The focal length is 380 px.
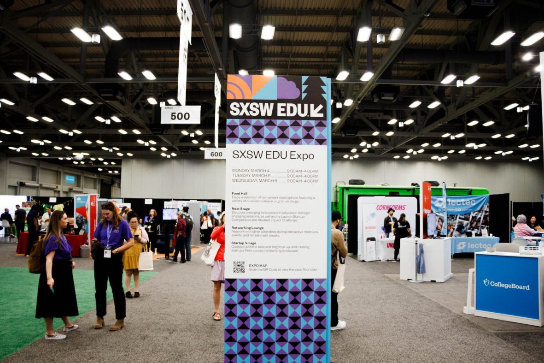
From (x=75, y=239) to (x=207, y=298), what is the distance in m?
7.24

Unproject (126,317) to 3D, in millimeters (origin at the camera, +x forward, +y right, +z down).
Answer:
(5208, -1995, 1862)

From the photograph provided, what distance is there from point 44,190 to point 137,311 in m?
27.8

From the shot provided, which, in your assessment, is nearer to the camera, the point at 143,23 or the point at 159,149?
the point at 143,23

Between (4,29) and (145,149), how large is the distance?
656 inches

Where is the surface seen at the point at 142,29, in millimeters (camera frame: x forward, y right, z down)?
(10186, -3495, -4090)

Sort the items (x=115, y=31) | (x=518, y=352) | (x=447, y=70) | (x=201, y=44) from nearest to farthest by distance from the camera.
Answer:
(x=518, y=352) → (x=115, y=31) → (x=201, y=44) → (x=447, y=70)

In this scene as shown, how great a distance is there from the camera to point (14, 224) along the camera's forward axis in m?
18.7

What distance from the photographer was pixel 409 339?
4371mm

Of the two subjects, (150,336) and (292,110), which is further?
(150,336)

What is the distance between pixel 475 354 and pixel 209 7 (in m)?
7.20

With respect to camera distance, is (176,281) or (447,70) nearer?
(176,281)

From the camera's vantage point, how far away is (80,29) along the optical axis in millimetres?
7299

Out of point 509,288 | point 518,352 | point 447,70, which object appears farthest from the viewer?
point 447,70

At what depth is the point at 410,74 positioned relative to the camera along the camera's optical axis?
13738 millimetres

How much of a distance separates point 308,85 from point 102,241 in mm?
3269

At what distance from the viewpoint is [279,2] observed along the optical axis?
28.6 ft

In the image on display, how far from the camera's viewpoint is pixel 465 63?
10.8 metres

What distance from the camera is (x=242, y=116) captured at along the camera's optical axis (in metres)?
2.80

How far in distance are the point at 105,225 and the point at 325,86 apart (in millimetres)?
3314

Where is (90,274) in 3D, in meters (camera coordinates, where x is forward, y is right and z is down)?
(8.52, -4.07, 2.08)

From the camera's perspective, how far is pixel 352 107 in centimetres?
1291

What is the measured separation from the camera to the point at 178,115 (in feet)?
28.2
